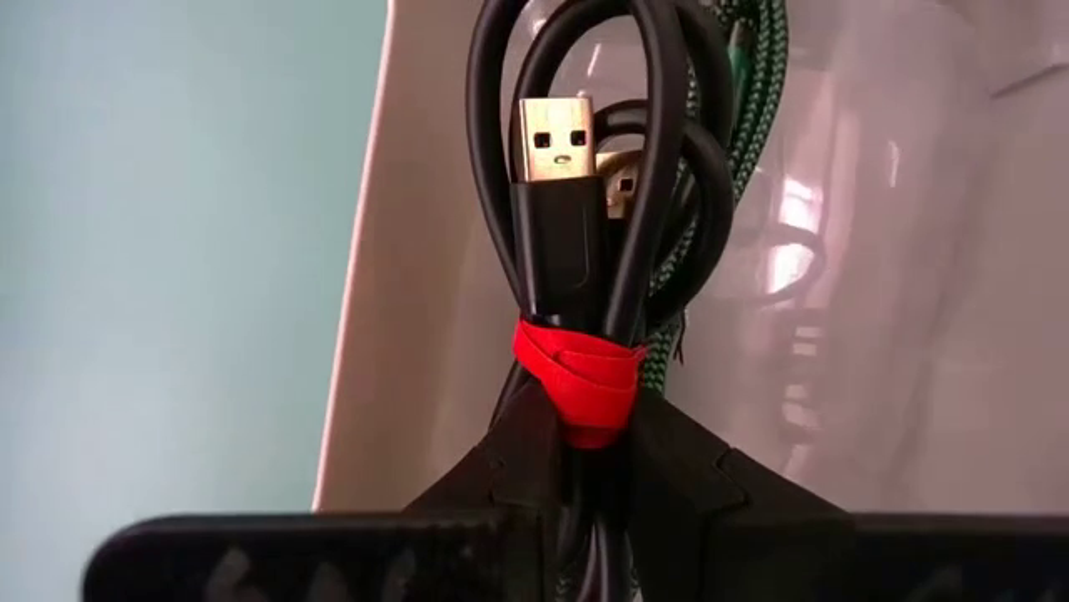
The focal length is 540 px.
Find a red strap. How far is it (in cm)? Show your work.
Pixel: (585, 368)
Edges: (563, 421), (582, 333)
Apparent span = sqrt((582 - 563)^2 + (421 - 333)^2) = 90 px
True span: about 1.4 cm
Depth = focal length * true span / apparent span = 540 * 1.4 / 90 = 8.4 cm
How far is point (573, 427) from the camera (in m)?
0.083
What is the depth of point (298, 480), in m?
0.168
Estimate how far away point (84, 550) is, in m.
0.184
